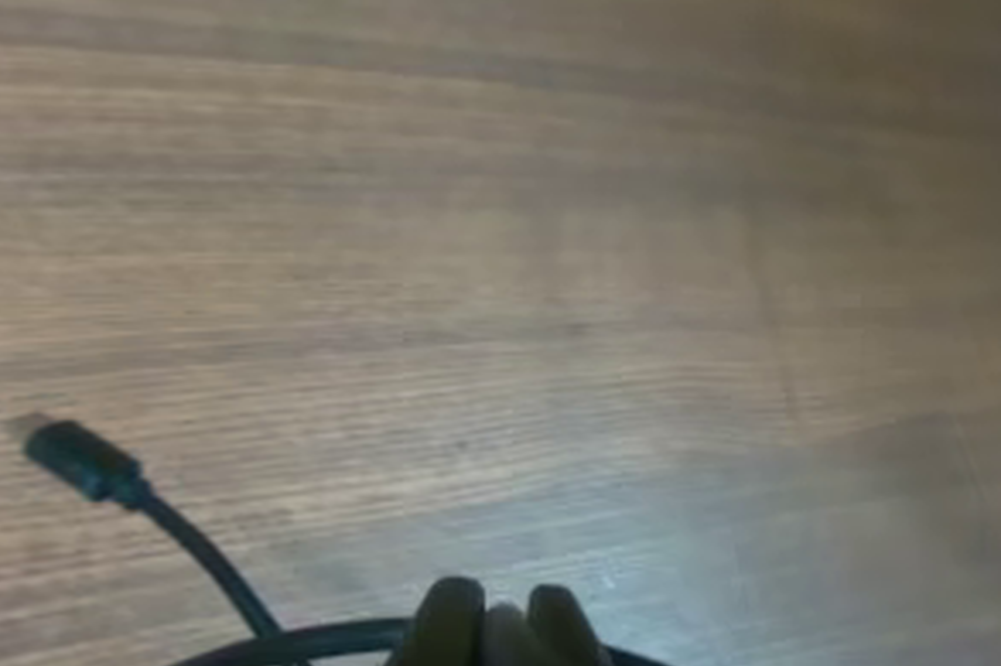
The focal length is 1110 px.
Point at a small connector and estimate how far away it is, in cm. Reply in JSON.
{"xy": [59, 445], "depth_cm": 28.6}
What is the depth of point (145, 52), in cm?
34.3
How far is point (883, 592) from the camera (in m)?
0.417
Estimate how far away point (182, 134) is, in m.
0.338
